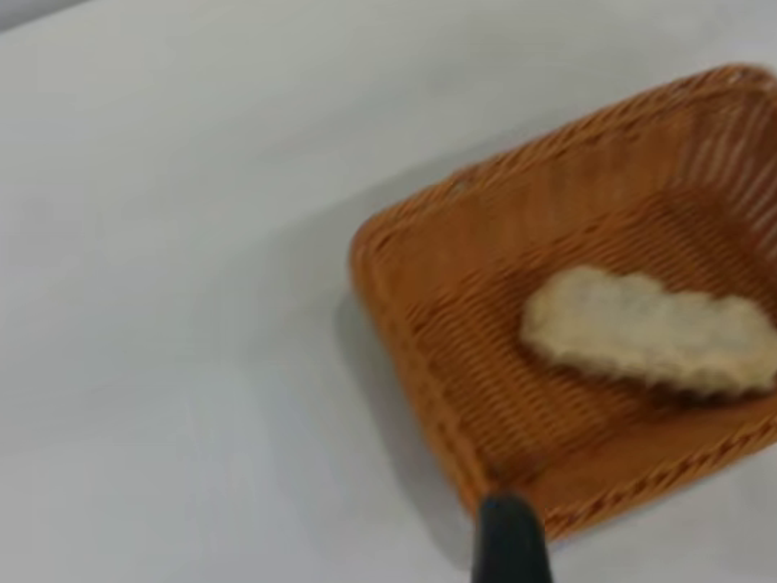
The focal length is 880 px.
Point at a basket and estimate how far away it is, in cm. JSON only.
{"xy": [688, 183], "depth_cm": 58.3}
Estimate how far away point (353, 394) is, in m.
0.546
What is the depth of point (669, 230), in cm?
58.0
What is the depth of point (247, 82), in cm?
62.8
